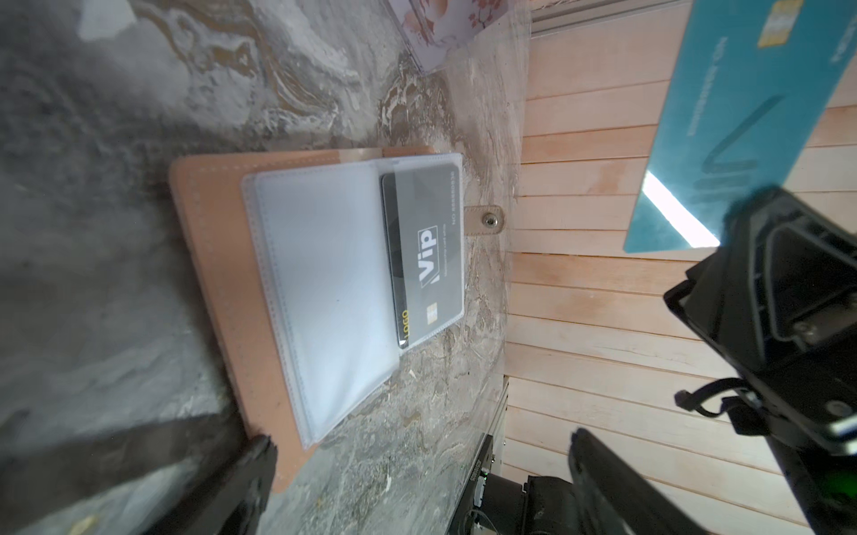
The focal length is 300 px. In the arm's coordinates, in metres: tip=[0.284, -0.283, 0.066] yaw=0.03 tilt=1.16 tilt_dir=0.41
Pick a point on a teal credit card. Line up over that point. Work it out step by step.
Teal credit card: pixel (766, 54)
Going straight down, the gripper lands at: (315, 417)
Offset right in the image ≈ 0.063 m
Offset up in the image ≈ 0.116 m
Image right, in the arm's axes = (cos(yaw), sin(yaw)) = (cos(0.03), sin(0.03)) = (1.000, 0.030)
Image up, in the arm's axes = (-sin(yaw), cos(yaw)) = (-0.030, 1.000)
Move = offset right · image right + offset up · image up = 0.063 · (1.000, 0.030) + 0.116 · (-0.030, 1.000) = (0.060, 0.118) m
Target = tip + move = (0.284, -0.283) + (0.060, 0.118) = (0.344, -0.165) m
Distance to move = √(0.060² + 0.118²) = 0.132 m
Lined up before moving (within 0.02 m)? 0.132 ≥ 0.02, so no
